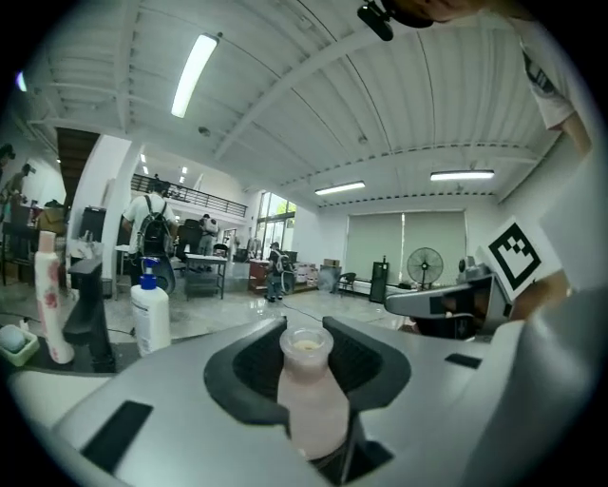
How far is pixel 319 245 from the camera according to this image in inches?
211.96

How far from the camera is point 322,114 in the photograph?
1.618 m

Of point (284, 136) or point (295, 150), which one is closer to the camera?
point (284, 136)

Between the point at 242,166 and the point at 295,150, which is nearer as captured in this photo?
the point at 295,150

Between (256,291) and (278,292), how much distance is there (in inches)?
27.04

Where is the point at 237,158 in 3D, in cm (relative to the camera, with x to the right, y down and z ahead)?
(-145.2, -197.4, 279.1)

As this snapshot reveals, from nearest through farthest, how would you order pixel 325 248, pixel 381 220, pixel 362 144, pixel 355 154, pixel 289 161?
pixel 362 144, pixel 355 154, pixel 289 161, pixel 381 220, pixel 325 248

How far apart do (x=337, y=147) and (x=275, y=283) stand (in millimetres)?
2955

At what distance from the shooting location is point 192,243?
106.27 inches

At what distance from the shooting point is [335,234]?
16.474 ft

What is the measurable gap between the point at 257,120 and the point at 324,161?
1511mm

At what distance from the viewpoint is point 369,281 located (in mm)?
4249

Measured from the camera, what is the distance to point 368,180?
3163 mm

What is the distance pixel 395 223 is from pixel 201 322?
5.121 metres

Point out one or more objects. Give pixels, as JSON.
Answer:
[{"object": "small pale bottle", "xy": [306, 404]}]

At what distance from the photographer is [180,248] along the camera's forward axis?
2.546 metres

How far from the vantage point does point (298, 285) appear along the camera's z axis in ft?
14.565

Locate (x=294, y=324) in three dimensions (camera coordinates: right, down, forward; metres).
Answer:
(-0.131, 1.234, 2.077)
